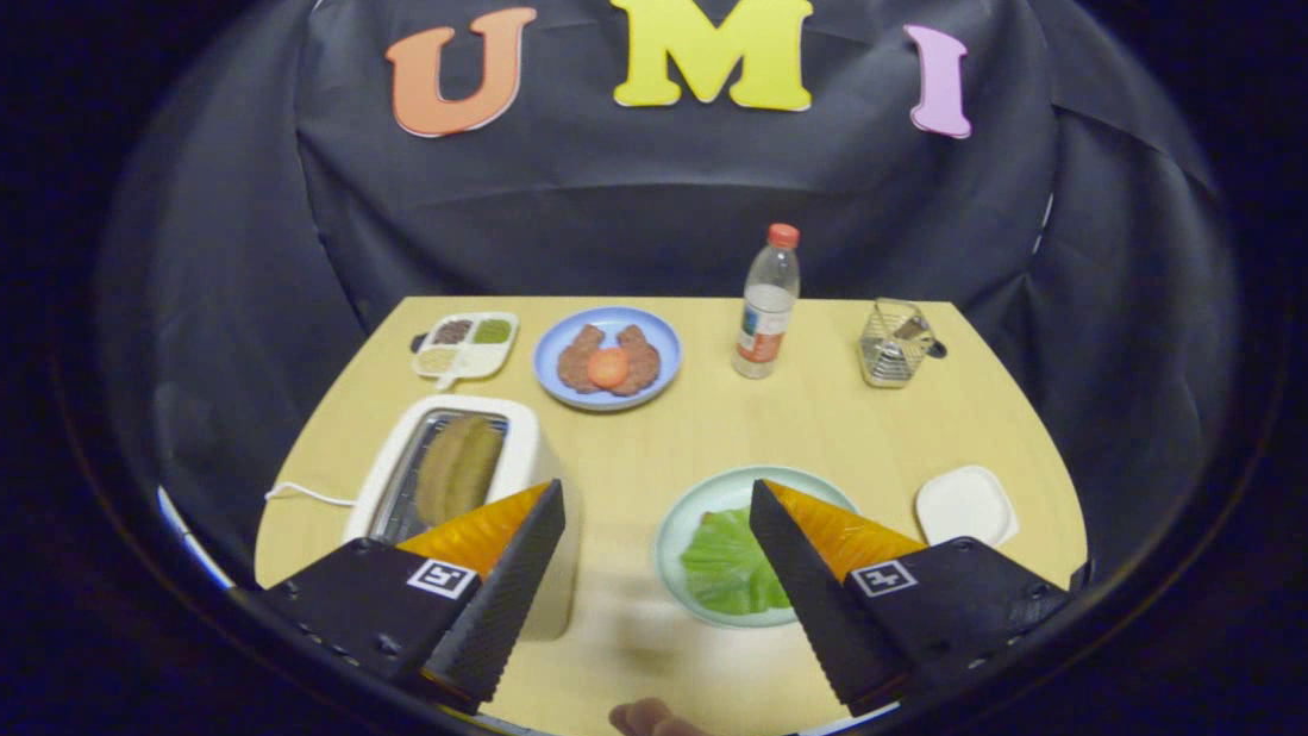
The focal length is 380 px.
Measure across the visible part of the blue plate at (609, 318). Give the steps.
Actual size ~ 20.4 cm
Edge pixels: (534, 359), (681, 359)
Size in the image = 681 - 534 = 147 px
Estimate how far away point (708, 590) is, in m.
0.248
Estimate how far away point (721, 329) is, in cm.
60.7
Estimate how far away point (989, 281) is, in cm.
73.5
